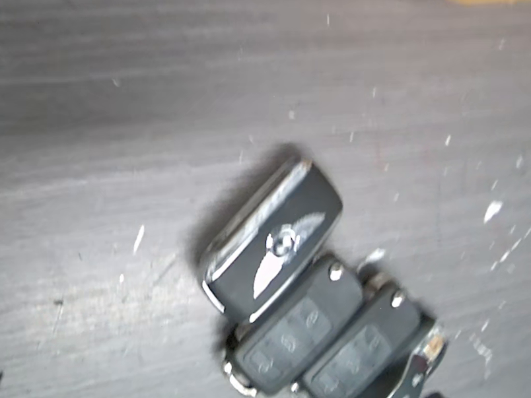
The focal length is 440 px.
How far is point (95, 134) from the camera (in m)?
0.162
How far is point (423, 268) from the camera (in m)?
0.219
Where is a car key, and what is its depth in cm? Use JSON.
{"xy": [271, 350], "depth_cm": 18.3}
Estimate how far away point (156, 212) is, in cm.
17.4
